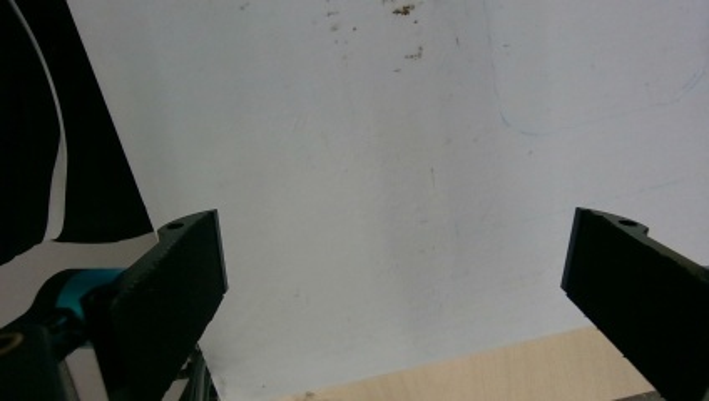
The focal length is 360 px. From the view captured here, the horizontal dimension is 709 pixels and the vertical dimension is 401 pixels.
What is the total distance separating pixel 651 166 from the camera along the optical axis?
31.2 centimetres

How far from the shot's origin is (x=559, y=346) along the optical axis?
0.369 metres

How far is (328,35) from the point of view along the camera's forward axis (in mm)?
273

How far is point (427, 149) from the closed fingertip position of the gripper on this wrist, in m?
0.198

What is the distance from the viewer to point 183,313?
7.9cm

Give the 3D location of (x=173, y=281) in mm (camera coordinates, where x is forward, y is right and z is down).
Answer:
(76, -38, 17)

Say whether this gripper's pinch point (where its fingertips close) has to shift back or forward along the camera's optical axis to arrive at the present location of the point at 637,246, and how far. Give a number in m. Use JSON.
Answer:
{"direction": "back", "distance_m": 0.036}

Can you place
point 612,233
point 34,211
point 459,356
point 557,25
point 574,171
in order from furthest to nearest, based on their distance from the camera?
point 34,211 → point 459,356 → point 574,171 → point 557,25 → point 612,233

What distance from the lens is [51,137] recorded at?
0.360 meters

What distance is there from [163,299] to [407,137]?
24.6cm

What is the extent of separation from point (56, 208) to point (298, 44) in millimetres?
326

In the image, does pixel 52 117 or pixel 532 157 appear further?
pixel 52 117

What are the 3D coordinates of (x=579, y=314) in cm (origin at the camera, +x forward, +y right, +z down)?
(34.3, 21.4, 10.9)

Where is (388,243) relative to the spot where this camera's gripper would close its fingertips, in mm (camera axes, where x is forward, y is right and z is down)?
(201, 21, 31)

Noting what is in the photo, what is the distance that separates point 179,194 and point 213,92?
87 millimetres

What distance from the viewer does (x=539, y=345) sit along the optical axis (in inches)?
14.44

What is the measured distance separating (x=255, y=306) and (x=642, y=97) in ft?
1.223

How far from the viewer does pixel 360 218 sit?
307 mm

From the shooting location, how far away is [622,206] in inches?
12.56

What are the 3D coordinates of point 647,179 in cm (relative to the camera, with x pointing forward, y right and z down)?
(31.5, 25.7, -1.8)

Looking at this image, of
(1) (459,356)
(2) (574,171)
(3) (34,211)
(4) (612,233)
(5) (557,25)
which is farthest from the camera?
(3) (34,211)

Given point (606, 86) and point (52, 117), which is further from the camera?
point (52, 117)

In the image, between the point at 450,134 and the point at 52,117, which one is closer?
the point at 450,134

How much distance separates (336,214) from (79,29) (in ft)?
0.770

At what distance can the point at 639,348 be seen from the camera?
0.076m

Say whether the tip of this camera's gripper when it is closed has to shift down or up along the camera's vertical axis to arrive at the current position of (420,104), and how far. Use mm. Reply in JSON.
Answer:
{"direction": "up", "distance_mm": 83}

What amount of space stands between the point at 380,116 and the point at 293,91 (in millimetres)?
70
